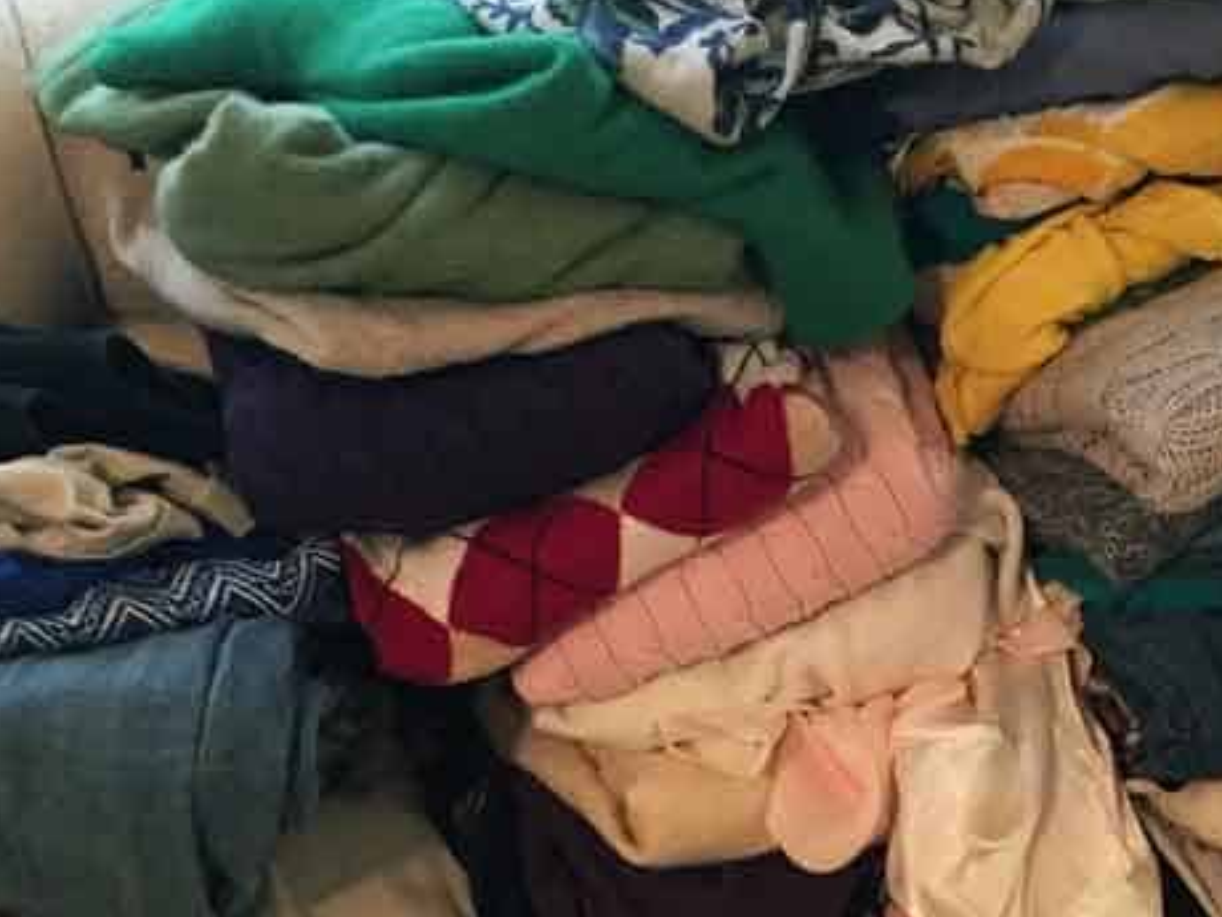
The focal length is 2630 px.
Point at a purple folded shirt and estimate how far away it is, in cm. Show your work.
Position in the image: (450, 431)
Endpoints: (227, 458), (715, 389)
Size in the image = sqrt((715 - 227)^2 + (458 - 389)^2) = 493 px
Real size: about 22.3 cm
Depth = focal length * real size / size in the image = 2630 * 22.3 / 493 = 119.0 cm
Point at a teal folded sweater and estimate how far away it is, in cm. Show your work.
Position in the image: (508, 118)
Endpoints: (102, 30), (899, 245)
Size in the image = sqrt((899 - 102)^2 + (245 - 30)^2) = 825 px
Real size: about 37.4 cm
Depth = focal length * real size / size in the image = 2630 * 37.4 / 825 = 119.2 cm
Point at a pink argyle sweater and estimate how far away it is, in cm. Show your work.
Position in the image: (588, 532)
Endpoints: (375, 644), (827, 410)
Size in the image = sqrt((827 - 375)^2 + (644 - 410)^2) = 509 px
Real size: about 23.5 cm
Depth = focal length * real size / size in the image = 2630 * 23.5 / 509 = 121.4 cm
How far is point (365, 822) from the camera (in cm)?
128.3
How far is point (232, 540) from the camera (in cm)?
126.5
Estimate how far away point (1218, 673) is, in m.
1.205
